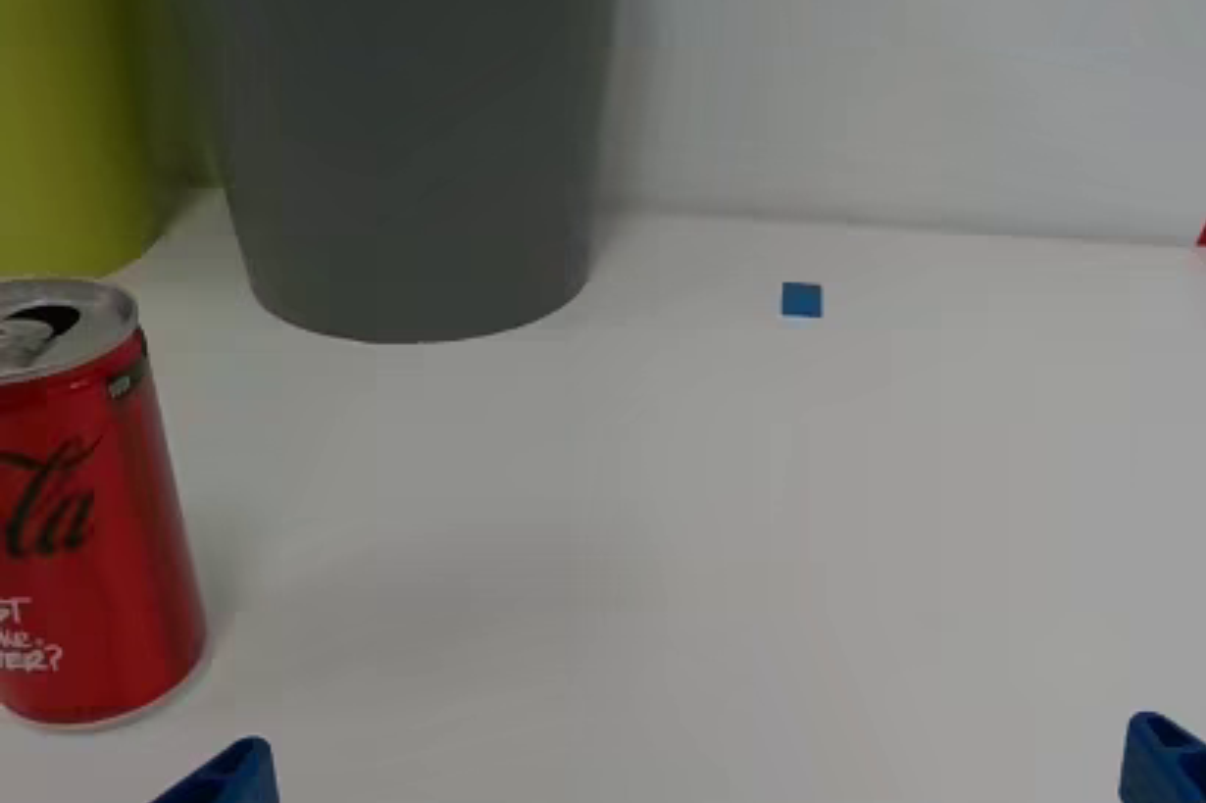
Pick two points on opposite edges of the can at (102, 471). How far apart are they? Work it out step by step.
Actual span ≈ 11.0 cm
Edge pixels: (102, 283), (102, 725)
Span in pixels = 725 − 283 = 442 px
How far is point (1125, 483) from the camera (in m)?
0.426
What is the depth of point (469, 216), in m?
0.469
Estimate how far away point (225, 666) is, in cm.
31.6
